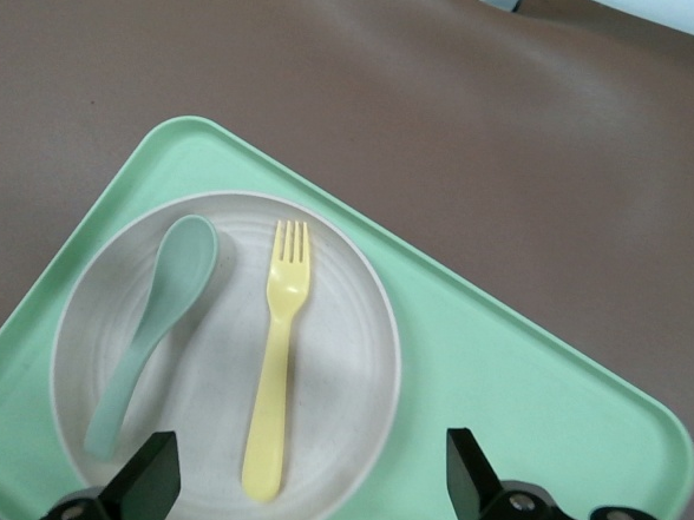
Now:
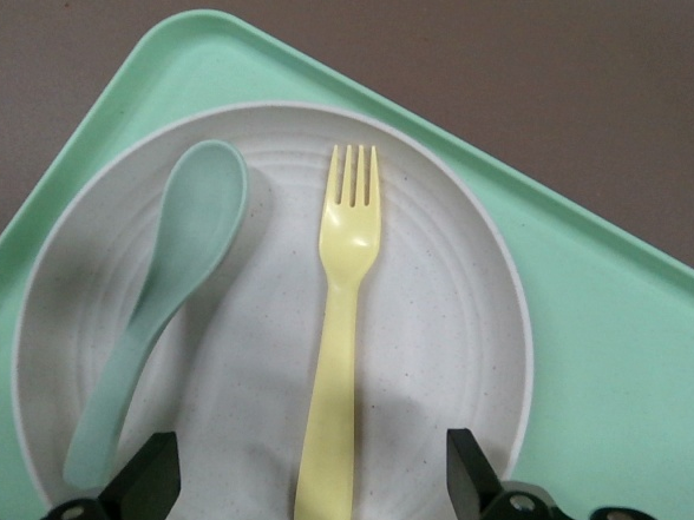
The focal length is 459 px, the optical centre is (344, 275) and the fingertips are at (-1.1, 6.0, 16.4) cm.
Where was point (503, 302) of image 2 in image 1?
[386, 333]
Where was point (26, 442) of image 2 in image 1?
[59, 423]
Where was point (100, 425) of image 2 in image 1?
[110, 412]
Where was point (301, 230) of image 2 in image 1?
[255, 277]
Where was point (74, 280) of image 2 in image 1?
[94, 309]
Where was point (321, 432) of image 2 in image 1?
[262, 421]
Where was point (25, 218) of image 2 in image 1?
[59, 264]
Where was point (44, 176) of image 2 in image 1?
[74, 232]
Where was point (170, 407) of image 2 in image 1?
[159, 400]
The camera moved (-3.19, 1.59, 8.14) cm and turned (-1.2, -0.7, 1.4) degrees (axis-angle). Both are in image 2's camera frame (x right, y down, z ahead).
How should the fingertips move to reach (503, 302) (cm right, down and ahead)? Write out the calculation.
Same point in image 1: (386, 333)
Lens distortion: small
Corrected for the turn = (386, 333) rotated by (1.2, 0.7, -1.4) degrees = (393, 322)
Parallax in x = 393 - 503 = -110 px
Pixels from centre = 393 - 344 = 49 px
Depth = (focal length * move right - pixels from centre * move ahead) / parallax = (459 * (-3.19) - 49 * 8.14) / (-110) = (-1464.21 - 398.86) / (-110) = -1863.07 / (-110) = 16.9 cm
Right of the camera = (x - centre x) * depth / focal length = (503 - 344) * 16.9 / 459 = 5.9 cm
Down from the camera = (y - centre y) * depth / focal length = (302 - 275) * 16.9 / 459 = 1.0 cm
From the fingertips = (right, down, depth) - fingertips = (5.9, 1.0, 16.9) - (-1.1, 6.0, 16.4) = (7.0, -5.0, 0.5) cm
Between the fingers? no
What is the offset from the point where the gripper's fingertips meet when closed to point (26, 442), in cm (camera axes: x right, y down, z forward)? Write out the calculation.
Same point in image 1: (59, 423)
Lens distortion: small
Corrected for the turn = (59, 423) rotated by (1.2, 0.7, -1.4) degrees = (72, 418)
Parallax in x = 72 - 26 = 46 px
Pixels from centre = 72 - 344 = -272 px
Depth = (focal length * move right - pixels from centre * move ahead) / parallax = (459 * (-3.19) - (-272) * 8.14) / 46 = (-1464.21 - (-2214.08)) / 46 = 749.87 / 46 = 16.3 cm
Right of the camera = (x - centre x) * depth / focal length = (26 - 344) * 16.3 / 459 = -11.3 cm
Down from the camera = (y - centre y) * depth / focal length = (442 - 275) * 16.3 / 459 = 5.9 cm
From the fingertips = (right, down, depth) - fingertips = (-11.3, 5.9, 16.3) - (-1.1, 6.0, 16.4) = (-10.2, -0.1, -0.1) cm
Between the fingers? no
